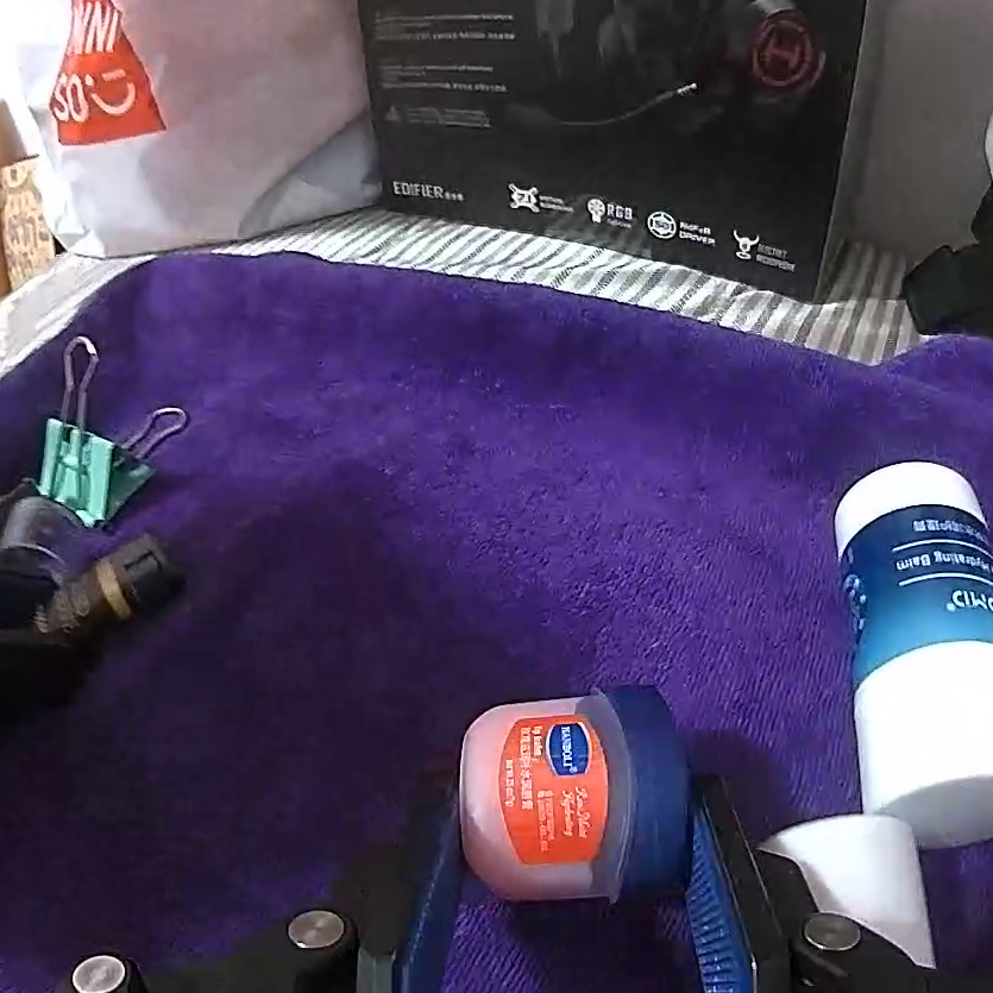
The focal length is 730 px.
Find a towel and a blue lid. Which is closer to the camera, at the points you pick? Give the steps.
Towel: at (425, 502), depth ≈ 18.4 cm
Blue lid: at (662, 781), depth ≈ 10.9 cm
Depths: 10.9 < 18.4
Answer: blue lid
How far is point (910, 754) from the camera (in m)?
0.111
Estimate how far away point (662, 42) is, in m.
0.200
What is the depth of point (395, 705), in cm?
14.9
